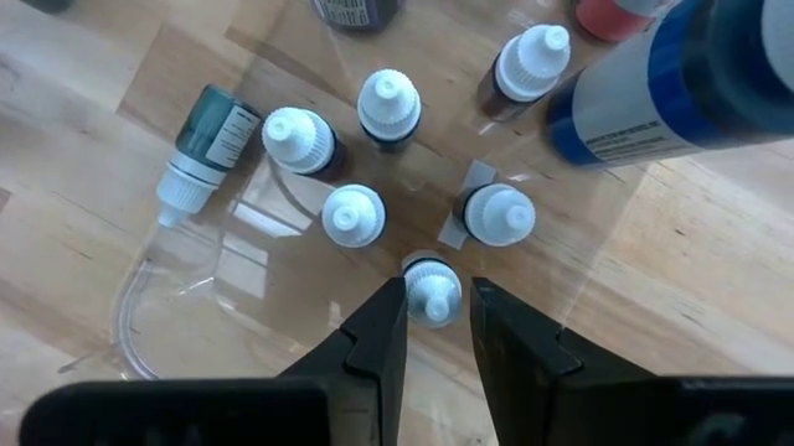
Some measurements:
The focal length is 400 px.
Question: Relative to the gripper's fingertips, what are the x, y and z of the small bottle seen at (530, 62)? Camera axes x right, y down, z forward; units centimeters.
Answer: (2.3, -6.1, -0.4)

